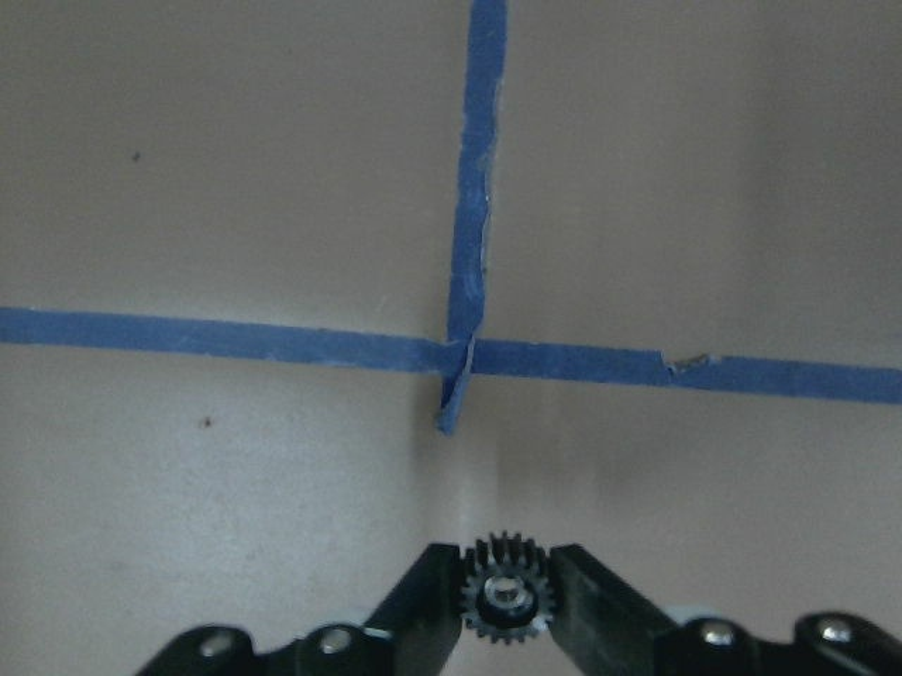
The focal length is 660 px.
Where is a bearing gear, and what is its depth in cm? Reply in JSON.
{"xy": [509, 595], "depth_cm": 13.7}
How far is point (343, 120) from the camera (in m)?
0.18
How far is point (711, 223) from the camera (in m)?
0.18
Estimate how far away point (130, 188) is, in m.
0.18
